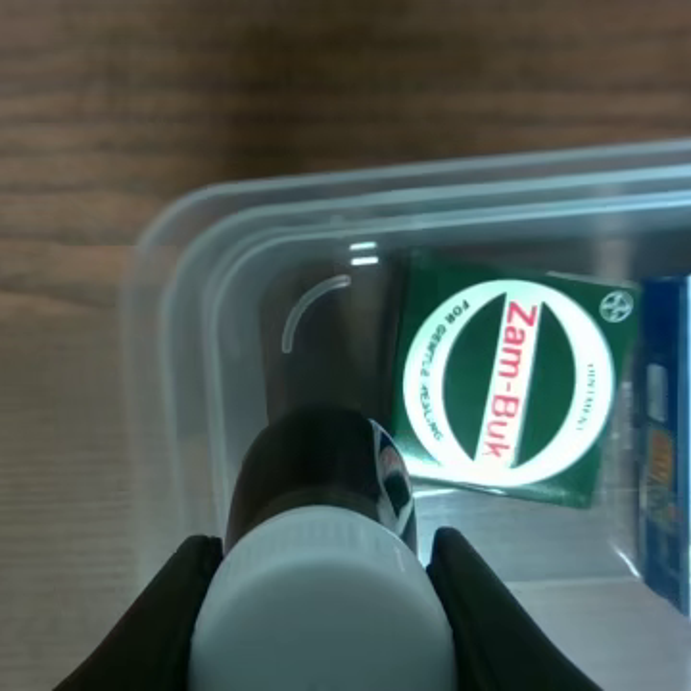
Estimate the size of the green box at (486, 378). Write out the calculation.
Real size ~ 5.9 cm
Endpoints: (395, 364), (614, 398)
Apparent size = sqrt((614 - 395)**2 + (398 - 364)**2) = 222 px
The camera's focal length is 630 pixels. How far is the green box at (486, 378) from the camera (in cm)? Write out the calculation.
Distance from the camera = focal length * real size / apparent size = 630 * 5.9 / 222 = 16.7 cm
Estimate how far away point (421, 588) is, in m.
0.068
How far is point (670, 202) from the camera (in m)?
0.189
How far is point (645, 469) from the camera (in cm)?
18.9
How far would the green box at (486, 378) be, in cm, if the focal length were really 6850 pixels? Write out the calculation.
Distance from the camera = focal length * real size / apparent size = 6850 * 5.9 / 222 = 182.0 cm
